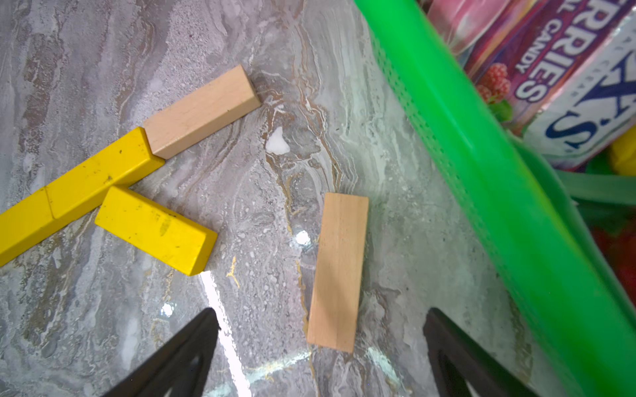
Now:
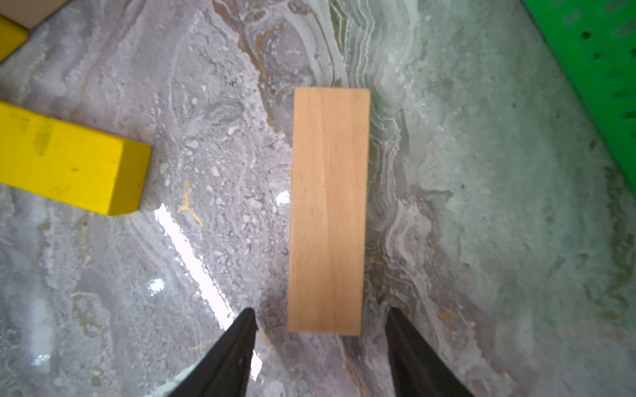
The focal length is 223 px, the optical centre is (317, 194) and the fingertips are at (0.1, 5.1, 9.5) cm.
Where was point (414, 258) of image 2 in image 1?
[371, 334]
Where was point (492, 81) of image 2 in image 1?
[430, 222]
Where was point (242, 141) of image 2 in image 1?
[271, 237]
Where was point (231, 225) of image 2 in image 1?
[256, 290]
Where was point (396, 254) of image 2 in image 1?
[359, 328]
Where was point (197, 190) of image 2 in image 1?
[240, 264]
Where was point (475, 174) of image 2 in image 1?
[416, 281]
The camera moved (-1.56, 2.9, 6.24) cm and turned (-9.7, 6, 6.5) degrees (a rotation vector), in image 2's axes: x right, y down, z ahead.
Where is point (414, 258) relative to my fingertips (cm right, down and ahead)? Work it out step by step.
Match in image 1: (371, 334)
Lens distortion: small
With the camera's turn undone = (371, 334) rotated by (9.7, -6, -6.5) degrees = (355, 279)
Disparity in x = 355 − 414 = -59 px
Pixels from centre = 355 − 317 = 38 px
Depth = (focal length × move right − pixels from centre × move ahead) ÷ disparity = (223 × (-1.56) − 38 × 6.24) ÷ (-59) = (-347.88 − 237.12) ÷ (-59) = -585 ÷ (-59) = 9.9 cm
Right of the camera = (x − centre x) × depth ÷ focal length = (414 − 317) × 9.9 ÷ 223 = 4.3 cm
Down from the camera = (y − centre y) × depth ÷ focal length = (258 − 194) × 9.9 ÷ 223 = 2.8 cm
Offset = (right, down, depth) − fingertips = (4.3, 2.8, 9.9) − (0.1, 5.1, 9.5) = (4.2, -2.3, 0.4) cm
Between the fingers? no
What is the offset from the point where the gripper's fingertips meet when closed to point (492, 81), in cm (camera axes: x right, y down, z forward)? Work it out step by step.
Match in image 1: (430, 222)
Lens distortion: small, but non-square pixels can throw off triangulation
Estimated depth ≈ 9.6 cm
Right of the camera ≈ 7.6 cm
Down from the camera ≈ -4.6 cm
Offset = (right, down, depth) − fingertips = (7.6, -4.6, 9.6) − (0.1, 5.1, 9.5) = (7.5, -9.7, 0.1) cm
Between the fingers? no
